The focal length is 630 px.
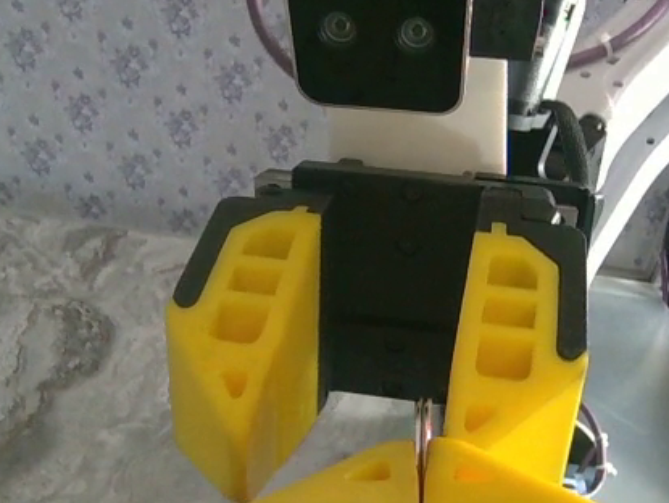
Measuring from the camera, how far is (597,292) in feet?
2.380

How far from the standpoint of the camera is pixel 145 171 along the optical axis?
797 millimetres

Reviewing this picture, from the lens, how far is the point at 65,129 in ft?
2.562

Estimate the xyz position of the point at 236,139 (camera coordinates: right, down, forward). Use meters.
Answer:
(-0.114, -0.132, 0.759)

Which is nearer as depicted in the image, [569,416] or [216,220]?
[569,416]

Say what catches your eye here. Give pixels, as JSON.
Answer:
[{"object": "keyring", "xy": [421, 421]}]

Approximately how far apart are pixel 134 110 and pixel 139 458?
0.423 m

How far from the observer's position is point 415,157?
0.598ft

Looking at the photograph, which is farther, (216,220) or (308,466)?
(308,466)

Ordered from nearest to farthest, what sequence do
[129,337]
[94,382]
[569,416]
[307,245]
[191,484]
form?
1. [569,416]
2. [307,245]
3. [191,484]
4. [94,382]
5. [129,337]

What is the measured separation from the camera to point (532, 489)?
73 millimetres

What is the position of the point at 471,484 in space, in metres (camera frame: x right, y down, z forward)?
(0.017, 0.028, 0.076)

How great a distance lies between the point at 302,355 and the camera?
0.147m

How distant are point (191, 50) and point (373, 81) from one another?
23.71 inches

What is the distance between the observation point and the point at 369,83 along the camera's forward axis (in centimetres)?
15.9

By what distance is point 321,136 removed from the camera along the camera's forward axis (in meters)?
0.741

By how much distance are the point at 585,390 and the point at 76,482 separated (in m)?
0.437

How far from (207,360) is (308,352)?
0.120 feet
